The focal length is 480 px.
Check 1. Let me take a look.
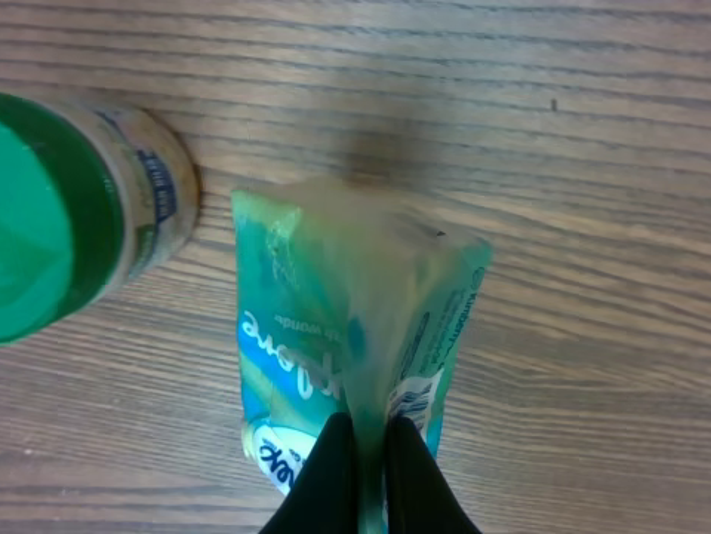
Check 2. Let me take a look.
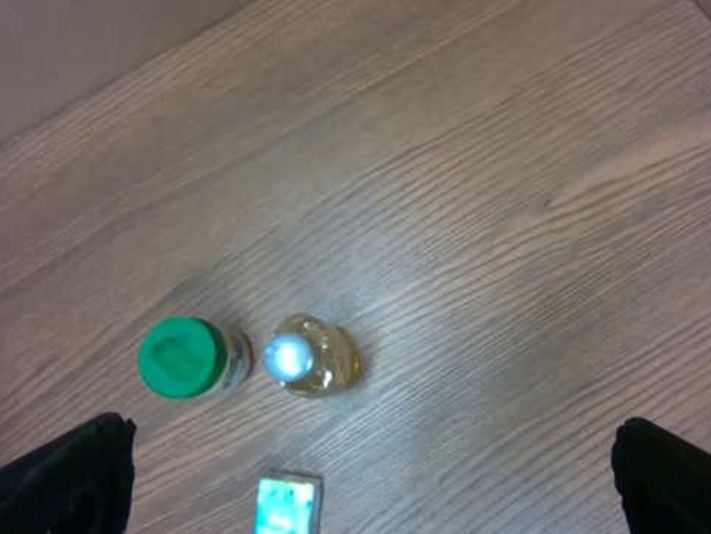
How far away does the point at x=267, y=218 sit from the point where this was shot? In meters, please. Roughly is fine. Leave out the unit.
0.50
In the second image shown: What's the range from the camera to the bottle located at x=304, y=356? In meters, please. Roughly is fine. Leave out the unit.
0.30
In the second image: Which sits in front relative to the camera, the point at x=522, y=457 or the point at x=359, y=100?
point at x=522, y=457
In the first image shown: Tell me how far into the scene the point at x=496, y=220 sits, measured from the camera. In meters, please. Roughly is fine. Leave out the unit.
0.20
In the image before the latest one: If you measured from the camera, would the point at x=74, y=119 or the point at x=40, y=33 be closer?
point at x=74, y=119
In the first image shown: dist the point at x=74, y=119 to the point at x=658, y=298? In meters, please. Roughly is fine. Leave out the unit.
0.23
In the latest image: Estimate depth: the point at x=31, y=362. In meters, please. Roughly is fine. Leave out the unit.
0.51
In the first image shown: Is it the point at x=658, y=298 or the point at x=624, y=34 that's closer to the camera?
point at x=624, y=34
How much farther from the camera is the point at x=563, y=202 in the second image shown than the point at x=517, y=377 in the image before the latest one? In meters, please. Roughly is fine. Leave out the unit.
0.25
